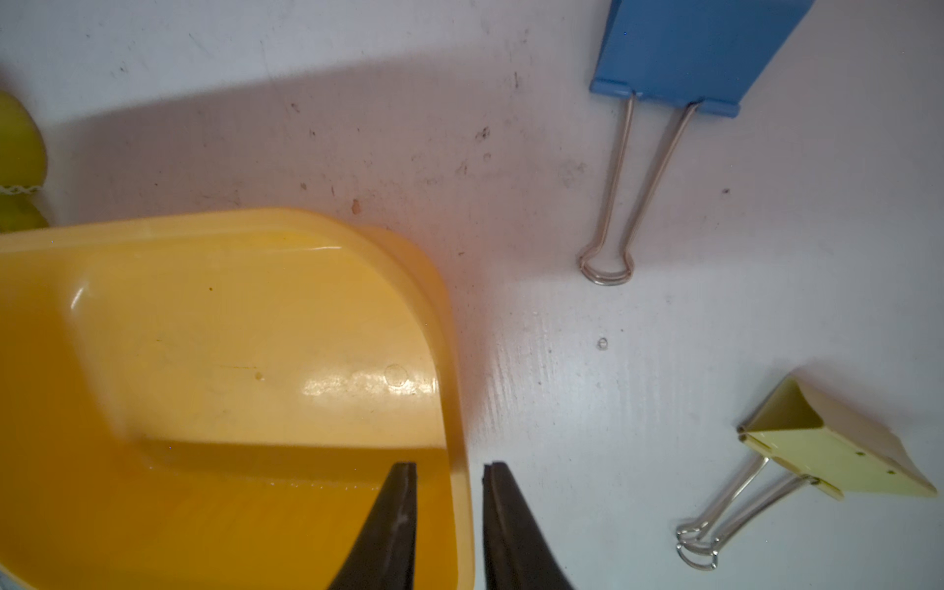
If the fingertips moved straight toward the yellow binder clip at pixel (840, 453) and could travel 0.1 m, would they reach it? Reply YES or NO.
NO
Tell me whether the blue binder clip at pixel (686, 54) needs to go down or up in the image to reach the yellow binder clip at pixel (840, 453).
down
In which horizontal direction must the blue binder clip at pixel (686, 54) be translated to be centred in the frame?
left
